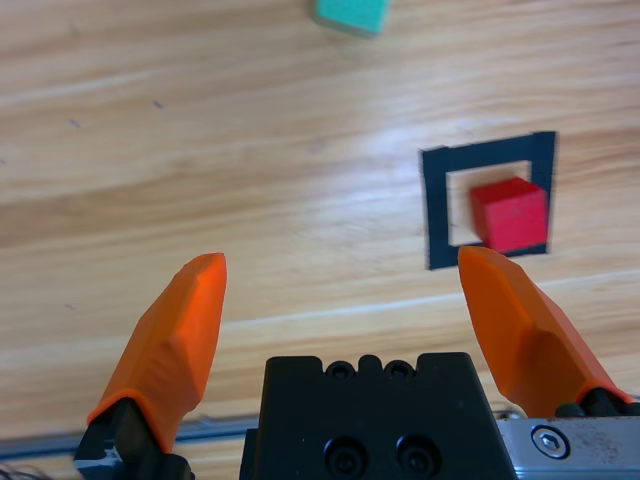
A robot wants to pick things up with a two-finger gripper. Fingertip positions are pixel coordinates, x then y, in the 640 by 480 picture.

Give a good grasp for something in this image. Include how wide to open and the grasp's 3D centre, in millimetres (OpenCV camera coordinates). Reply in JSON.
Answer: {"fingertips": [[484, 159], [500, 261]], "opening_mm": 87, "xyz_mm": [135, -24, 305]}

